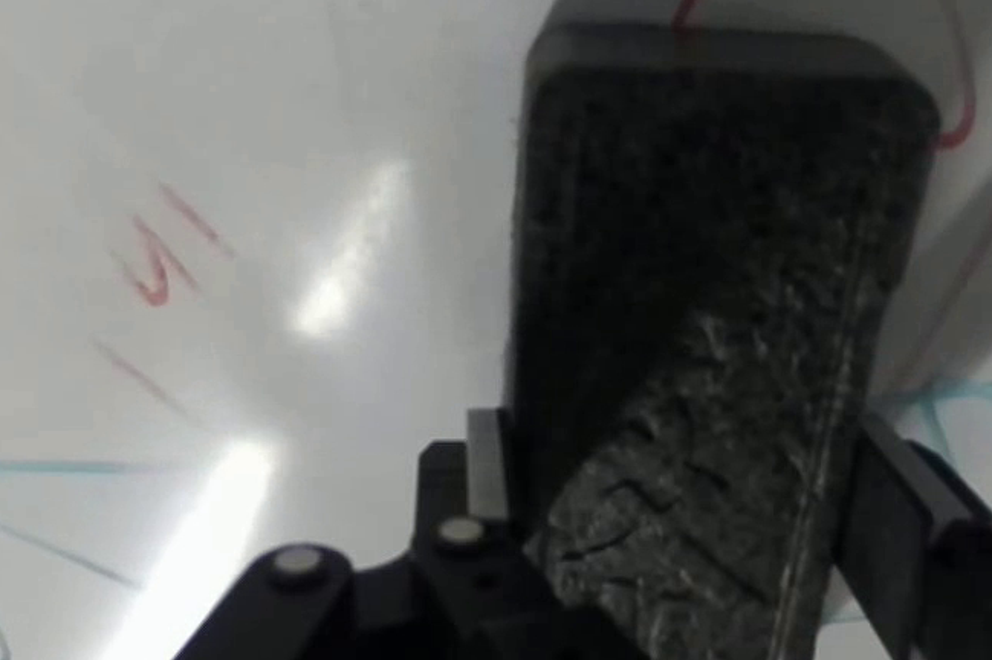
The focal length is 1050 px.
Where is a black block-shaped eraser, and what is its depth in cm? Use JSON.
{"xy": [708, 251], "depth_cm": 13.6}
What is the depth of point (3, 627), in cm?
21.9
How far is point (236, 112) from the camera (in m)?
0.165
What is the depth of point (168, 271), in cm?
17.8
